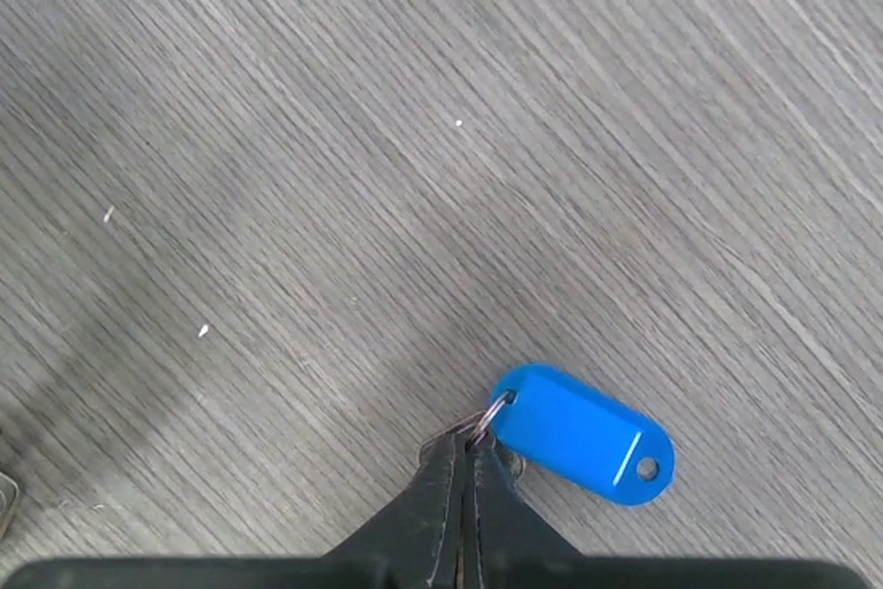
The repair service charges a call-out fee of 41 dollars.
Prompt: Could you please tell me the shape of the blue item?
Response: A rectangle with rounded ends

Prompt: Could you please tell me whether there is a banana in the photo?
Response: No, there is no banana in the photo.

Prompt: What is the length of the blue key located at x=581, y=436 at its widest or tallest, whichever is longer, in cm?
Response: I'd say 4.8 centimetres.

Prompt: width of the blue key located at x=581, y=436, in cm?
Response: 2.1 centimetres or so.

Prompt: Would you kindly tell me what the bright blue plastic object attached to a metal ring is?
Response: It is a key tag.

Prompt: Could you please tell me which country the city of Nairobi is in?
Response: Kenya

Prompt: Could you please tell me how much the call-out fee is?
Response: The call-out fee is 41 dollars.

